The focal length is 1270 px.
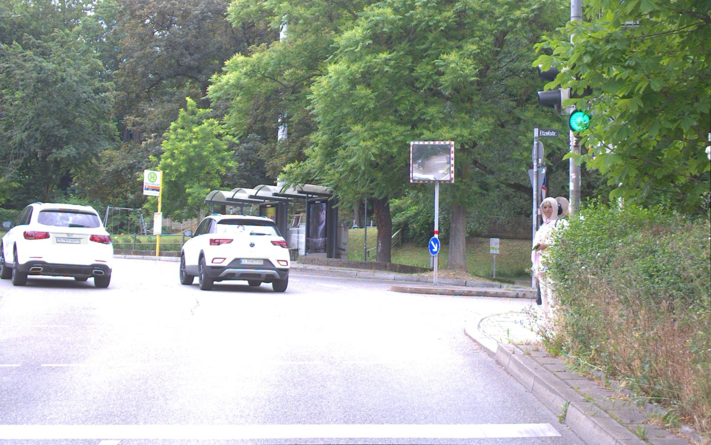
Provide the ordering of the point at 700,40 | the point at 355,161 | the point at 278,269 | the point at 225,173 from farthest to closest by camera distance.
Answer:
the point at 225,173, the point at 355,161, the point at 278,269, the point at 700,40

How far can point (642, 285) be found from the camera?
9.39 metres

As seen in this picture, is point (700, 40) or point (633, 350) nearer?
point (633, 350)

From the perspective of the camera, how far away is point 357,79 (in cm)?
3279

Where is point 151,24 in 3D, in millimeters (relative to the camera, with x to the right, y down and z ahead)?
(-11186, -10616, 70250)

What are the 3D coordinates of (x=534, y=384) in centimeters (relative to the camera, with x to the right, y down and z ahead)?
(150, 137, 1052)

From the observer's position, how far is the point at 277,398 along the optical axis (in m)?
9.94

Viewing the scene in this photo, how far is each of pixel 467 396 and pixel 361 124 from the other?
24.9 meters

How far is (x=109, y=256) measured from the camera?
23.9 meters

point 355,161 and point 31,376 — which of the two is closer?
point 31,376

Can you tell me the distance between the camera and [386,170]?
3696 centimetres

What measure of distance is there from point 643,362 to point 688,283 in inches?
29.8

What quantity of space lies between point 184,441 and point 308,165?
106ft

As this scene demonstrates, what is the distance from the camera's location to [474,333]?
15645mm

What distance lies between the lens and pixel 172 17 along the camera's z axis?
221 ft

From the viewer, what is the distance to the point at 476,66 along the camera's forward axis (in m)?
32.0

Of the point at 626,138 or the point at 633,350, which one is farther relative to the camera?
the point at 626,138

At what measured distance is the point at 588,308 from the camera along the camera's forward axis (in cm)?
1023

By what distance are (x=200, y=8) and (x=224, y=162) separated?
14995 millimetres

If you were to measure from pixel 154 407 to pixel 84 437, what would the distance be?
1.27 meters

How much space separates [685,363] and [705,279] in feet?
3.84

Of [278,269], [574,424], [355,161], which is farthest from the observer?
[355,161]

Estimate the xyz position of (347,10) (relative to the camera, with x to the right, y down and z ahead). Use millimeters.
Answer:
(-161, -5922, 36544)
